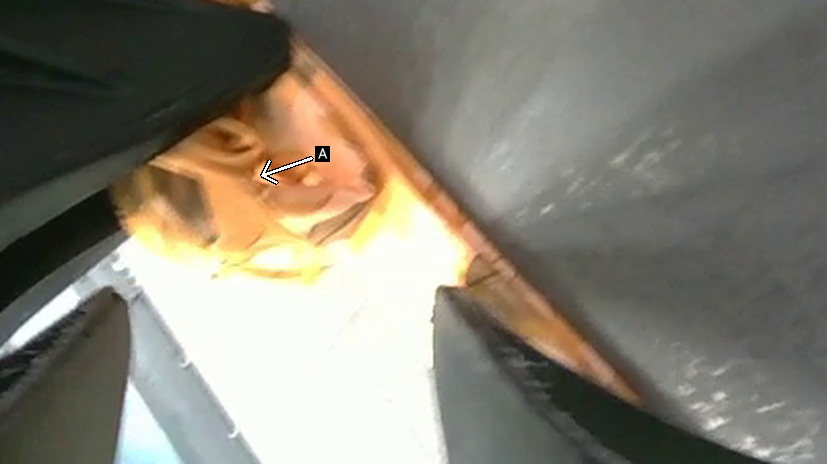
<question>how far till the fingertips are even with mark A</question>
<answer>Close to 0.8 inches.</answer>
